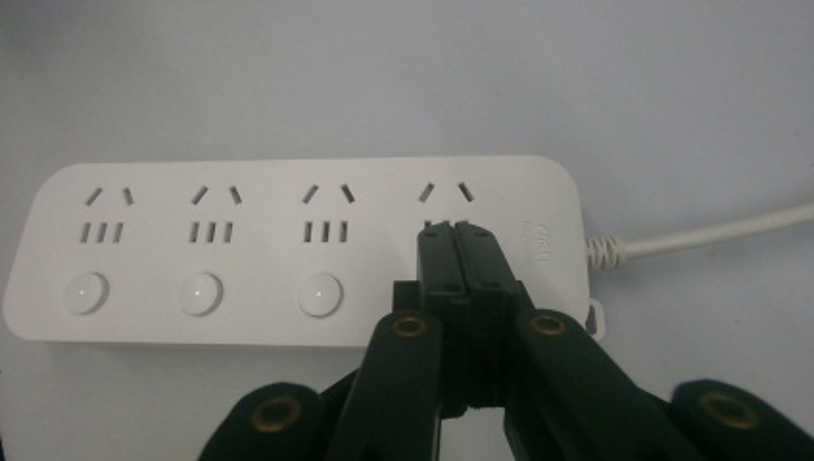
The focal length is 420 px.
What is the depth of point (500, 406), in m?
0.08
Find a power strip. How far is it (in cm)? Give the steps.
Position in the image: (208, 252)
Opposite edges: (301, 160), (304, 344)
Apparent span = sqrt((304 - 301)**2 + (344 - 160)**2) = 184 px
Actual span ~ 6.7 cm
Depth = focal length * actual span / apparent span = 420 * 6.7 / 184 = 15.3 cm
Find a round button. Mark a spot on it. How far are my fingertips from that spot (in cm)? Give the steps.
Where the fingertips would meet: pixel (439, 254), depth ~ 11.2 cm
Round button: pixel (321, 289), depth ~ 14.0 cm
Forward = object depth - fingertip depth = 14.0 - 11.2 = 2.8 cm
Right of the fingertips ~ -3.7 cm
Down from the fingertips ~ 1.3 cm
Straight-line distance = sqrt(forward**2 + right**2 + down**2) = sqrt(2.8**2 + (-3.7)**2 + 1.3**2) = 4.8 cm
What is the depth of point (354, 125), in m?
0.20
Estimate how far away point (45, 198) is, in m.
0.16
